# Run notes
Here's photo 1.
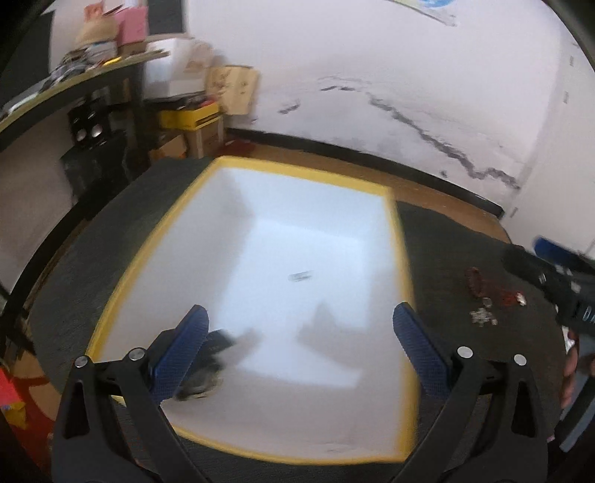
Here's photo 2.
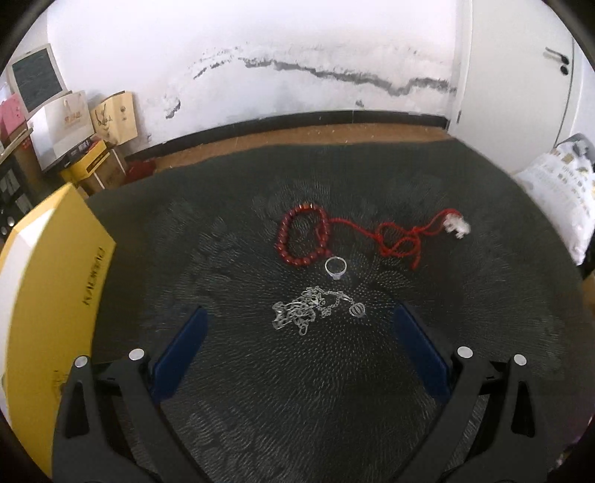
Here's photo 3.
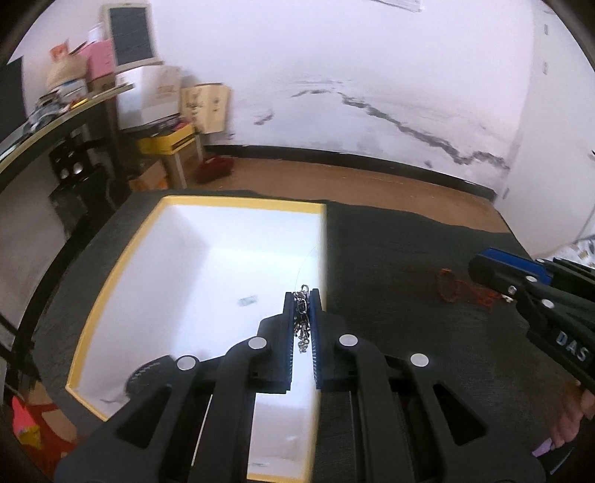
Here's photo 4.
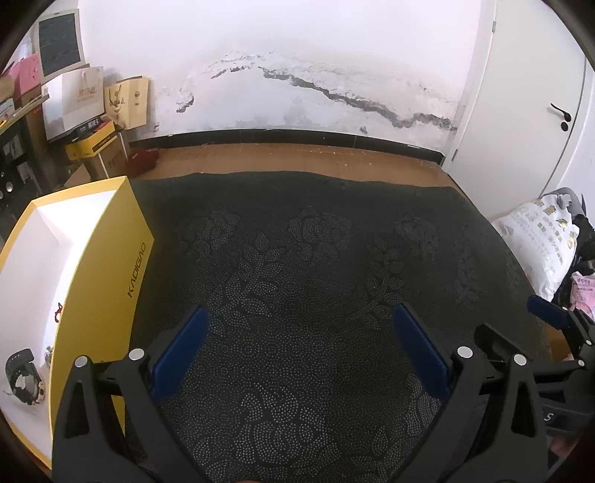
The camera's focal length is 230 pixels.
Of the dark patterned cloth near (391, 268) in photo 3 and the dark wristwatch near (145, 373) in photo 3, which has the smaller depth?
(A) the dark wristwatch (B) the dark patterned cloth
A

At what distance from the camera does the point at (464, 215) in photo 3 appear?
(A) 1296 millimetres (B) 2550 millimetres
A

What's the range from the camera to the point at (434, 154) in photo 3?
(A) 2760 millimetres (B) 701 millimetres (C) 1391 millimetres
C

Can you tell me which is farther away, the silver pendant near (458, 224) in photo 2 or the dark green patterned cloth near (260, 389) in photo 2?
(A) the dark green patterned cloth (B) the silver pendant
B

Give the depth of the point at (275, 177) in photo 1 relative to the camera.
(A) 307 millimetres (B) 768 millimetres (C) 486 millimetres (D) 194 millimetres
A

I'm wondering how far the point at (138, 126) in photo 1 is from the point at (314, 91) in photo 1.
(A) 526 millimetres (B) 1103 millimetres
B

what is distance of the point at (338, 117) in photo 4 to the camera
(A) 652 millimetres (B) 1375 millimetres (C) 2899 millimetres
B

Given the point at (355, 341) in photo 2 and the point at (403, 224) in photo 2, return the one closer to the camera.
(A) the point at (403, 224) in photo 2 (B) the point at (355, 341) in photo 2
B

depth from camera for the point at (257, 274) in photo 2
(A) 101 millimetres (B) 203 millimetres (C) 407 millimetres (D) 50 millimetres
B

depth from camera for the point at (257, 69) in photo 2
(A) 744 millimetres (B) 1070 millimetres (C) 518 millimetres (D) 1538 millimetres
B

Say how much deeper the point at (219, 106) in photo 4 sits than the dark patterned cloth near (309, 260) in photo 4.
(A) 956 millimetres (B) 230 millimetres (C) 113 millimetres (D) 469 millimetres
A

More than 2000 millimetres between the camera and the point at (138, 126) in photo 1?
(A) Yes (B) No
B

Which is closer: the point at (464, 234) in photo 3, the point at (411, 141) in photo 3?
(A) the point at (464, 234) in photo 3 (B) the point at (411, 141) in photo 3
A

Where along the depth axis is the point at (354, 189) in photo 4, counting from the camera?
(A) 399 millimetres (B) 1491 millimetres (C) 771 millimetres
A

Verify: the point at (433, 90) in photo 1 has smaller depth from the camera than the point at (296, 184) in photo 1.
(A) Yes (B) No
B

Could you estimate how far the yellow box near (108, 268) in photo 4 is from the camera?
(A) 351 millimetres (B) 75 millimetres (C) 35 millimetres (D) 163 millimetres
D

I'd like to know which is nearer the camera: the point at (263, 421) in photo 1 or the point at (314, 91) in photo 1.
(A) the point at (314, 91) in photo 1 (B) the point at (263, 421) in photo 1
B

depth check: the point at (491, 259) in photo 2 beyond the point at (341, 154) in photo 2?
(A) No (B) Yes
A

